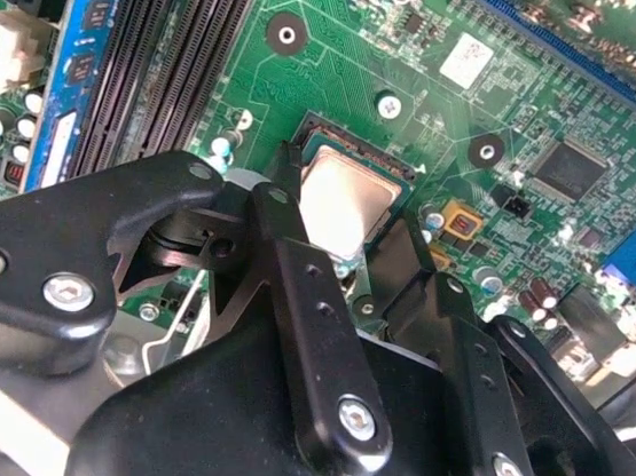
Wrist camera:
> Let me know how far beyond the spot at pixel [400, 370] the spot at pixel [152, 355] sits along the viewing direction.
4.6 inches
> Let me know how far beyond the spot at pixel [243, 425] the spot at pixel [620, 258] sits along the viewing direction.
4.2 inches
